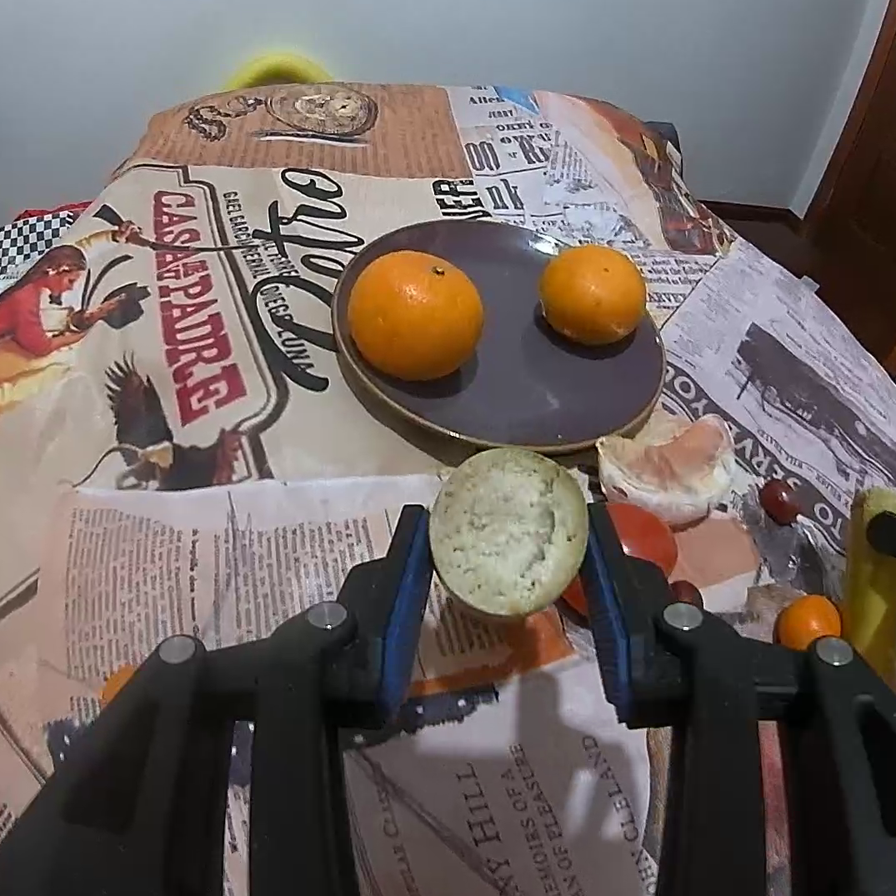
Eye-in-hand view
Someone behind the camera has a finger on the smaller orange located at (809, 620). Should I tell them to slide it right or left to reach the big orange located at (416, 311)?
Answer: Left.
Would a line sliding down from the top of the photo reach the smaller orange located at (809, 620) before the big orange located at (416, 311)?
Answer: No.
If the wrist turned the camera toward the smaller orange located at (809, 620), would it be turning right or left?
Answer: Right.
